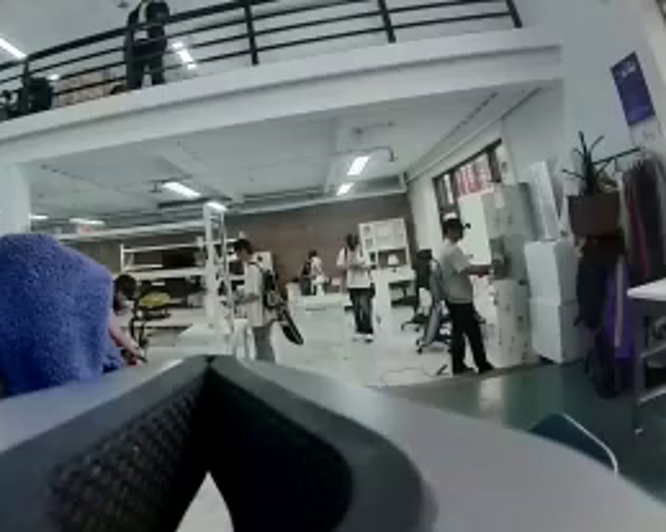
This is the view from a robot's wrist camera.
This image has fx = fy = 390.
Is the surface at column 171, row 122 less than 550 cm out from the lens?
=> yes
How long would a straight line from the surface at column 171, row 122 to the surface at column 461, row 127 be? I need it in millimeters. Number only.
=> 3909
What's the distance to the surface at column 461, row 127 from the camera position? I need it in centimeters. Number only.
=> 517.6
